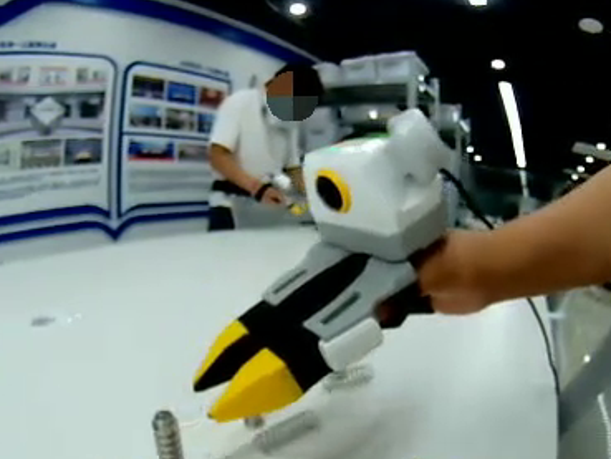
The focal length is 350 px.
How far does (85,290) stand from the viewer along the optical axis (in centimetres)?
53.8

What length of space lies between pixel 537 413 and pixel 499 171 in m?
4.816

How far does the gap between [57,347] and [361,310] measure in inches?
14.45

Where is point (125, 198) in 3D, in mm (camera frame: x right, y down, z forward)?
(-1189, -258, 2132)

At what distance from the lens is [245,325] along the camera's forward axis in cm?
20.2

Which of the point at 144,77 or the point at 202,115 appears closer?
the point at 144,77

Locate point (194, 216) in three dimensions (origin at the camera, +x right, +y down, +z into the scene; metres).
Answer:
(-0.842, -0.121, 2.604)

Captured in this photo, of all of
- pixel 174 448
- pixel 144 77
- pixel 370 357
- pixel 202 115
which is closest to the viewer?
pixel 174 448

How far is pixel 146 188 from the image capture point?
225.7 centimetres

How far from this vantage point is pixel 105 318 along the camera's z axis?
1.393 ft

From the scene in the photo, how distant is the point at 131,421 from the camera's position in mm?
220

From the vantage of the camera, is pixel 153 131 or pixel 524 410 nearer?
pixel 524 410

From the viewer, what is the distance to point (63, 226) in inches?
70.71

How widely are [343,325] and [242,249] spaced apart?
851 mm

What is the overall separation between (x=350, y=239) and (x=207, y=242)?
938 mm

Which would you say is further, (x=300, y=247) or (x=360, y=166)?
(x=300, y=247)

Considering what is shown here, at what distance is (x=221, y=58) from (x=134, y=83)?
82.2 centimetres

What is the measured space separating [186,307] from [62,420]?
295mm

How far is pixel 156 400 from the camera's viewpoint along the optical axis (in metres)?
0.256

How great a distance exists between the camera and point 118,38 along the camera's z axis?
1903 millimetres

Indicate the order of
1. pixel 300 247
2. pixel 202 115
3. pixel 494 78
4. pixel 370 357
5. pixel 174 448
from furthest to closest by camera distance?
pixel 494 78 → pixel 202 115 → pixel 300 247 → pixel 370 357 → pixel 174 448

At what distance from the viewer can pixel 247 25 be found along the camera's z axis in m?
2.771

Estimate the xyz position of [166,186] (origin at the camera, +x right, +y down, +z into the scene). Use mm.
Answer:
(-985, -342, 2387)
